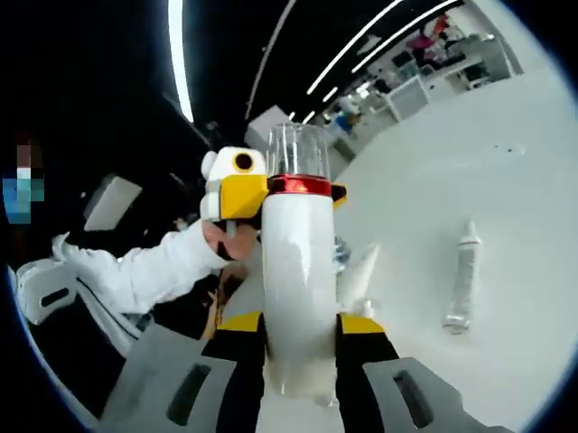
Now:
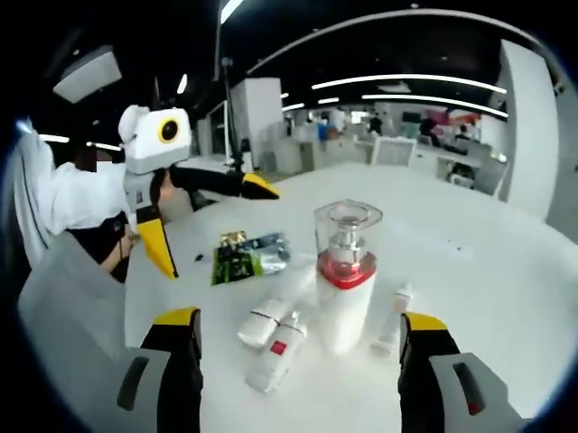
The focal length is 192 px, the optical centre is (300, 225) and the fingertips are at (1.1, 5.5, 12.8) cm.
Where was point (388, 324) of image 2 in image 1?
[457, 290]
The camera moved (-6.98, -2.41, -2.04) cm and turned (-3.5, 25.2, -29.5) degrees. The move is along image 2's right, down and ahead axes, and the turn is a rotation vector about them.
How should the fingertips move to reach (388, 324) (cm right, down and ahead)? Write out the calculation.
Match in image 1: (457, 290)
Lens distortion: large, but it mostly cancels out here
Corrected for the turn = (457, 290) rotated by (3.5, -25.2, 29.5) degrees = (312, 304)
Parallax in x = 312 - 388 = -76 px
Pixels from centre = 312 - 300 = 12 px
Depth = (focal length · move right - pixels from centre · move ahead) / parallax = (192 · (-6.98) - 12 · (-2.04)) / (-76) = (-1340.16 - (-24.48)) / (-76) = -1315.68 / (-76) = 17.3 cm
Right of the camera ≈ 9.5 cm
Down from the camera ≈ 10.7 cm
From the fingertips = (right, down, depth) - fingertips = (9.5, 10.7, 17.3) - (1.1, 5.5, 12.8) = (8.4, 5.2, 4.5) cm
Would closing now pinch that exact spot? no
